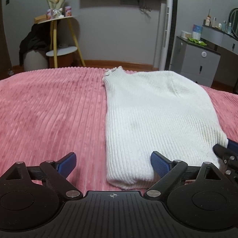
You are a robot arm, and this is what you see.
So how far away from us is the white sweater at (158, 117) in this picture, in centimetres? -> about 18.9 centimetres
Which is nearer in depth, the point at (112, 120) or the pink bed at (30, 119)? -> the point at (112, 120)
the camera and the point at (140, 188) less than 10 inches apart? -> yes
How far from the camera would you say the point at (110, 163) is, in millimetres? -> about 147 millimetres
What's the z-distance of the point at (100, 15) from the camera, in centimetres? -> about 120.2 centimetres
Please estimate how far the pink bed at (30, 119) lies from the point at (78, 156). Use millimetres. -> about 136 millimetres
